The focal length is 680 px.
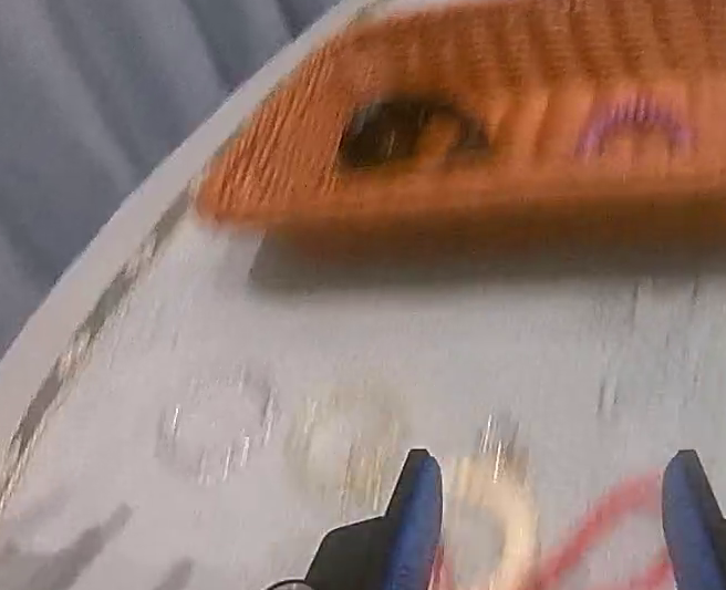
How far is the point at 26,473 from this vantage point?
1.127 feet

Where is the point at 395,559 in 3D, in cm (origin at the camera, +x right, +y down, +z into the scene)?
(0.3, 3.7, 9.0)

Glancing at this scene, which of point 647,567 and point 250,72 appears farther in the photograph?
point 250,72

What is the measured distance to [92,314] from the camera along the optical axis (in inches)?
17.15

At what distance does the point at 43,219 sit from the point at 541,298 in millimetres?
524

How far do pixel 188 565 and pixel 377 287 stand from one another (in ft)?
0.488

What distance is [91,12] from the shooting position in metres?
0.659

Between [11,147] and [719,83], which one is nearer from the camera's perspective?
[719,83]

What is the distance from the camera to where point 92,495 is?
0.990 feet

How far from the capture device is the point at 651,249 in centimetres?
25.0

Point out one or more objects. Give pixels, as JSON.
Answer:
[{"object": "cream ring", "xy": [486, 529]}, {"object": "red cord", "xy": [591, 563]}, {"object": "pale bracelet", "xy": [353, 443]}, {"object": "clear ring", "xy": [215, 436]}]

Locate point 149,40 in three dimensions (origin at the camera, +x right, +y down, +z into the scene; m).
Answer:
(-0.251, -0.274, 0.698)

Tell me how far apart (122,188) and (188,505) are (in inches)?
18.61

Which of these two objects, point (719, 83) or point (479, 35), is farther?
point (479, 35)

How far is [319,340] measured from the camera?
1.001ft

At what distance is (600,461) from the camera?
0.661 feet

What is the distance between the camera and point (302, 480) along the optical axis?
0.251 meters

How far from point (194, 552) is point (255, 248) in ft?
0.615
